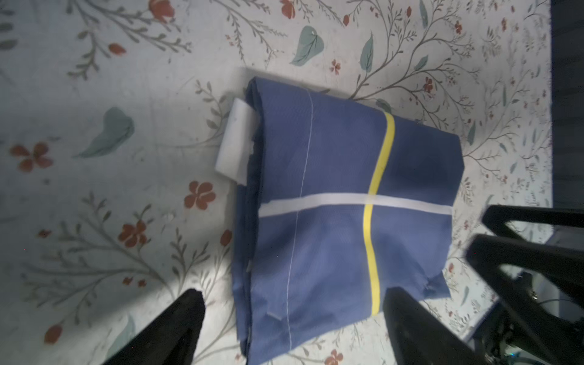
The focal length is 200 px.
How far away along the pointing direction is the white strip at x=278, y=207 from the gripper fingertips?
About 3.9 centimeters, forward only.
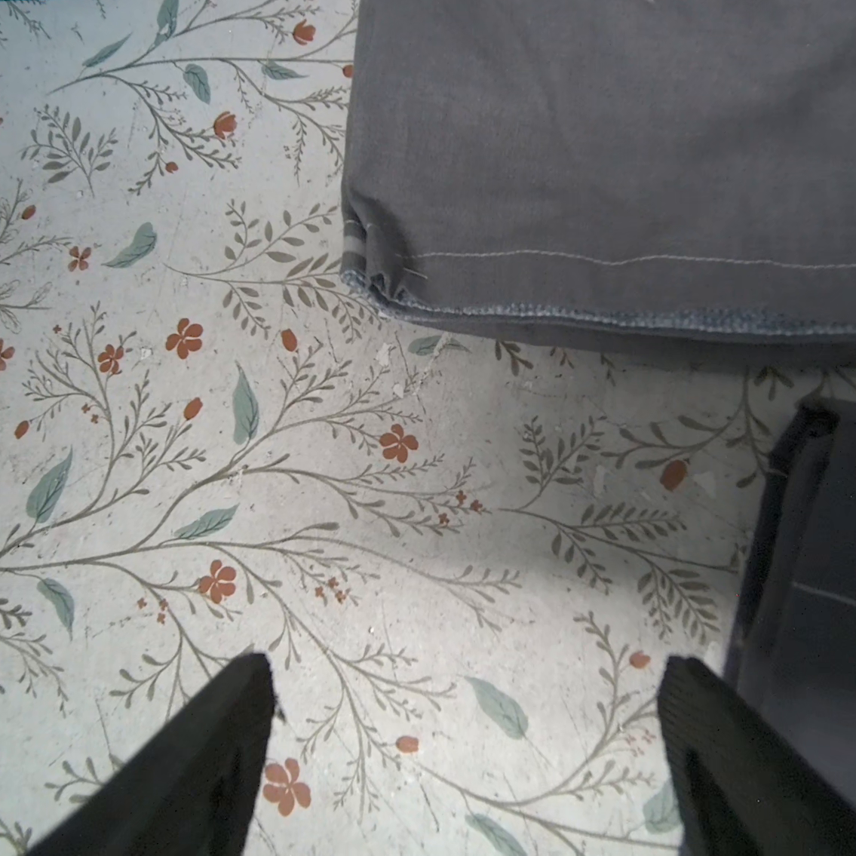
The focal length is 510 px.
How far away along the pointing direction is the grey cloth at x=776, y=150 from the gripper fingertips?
About 12.8 centimeters, forward only.
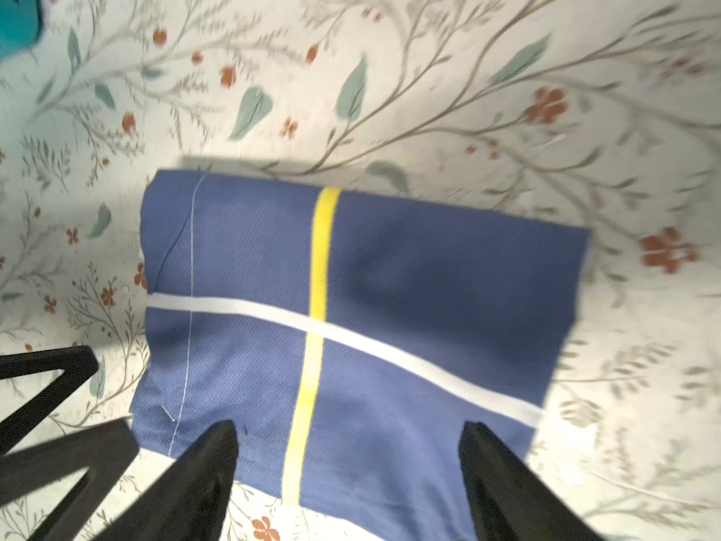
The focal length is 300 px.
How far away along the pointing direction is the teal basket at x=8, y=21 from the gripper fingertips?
About 18.1 centimeters, forward only.
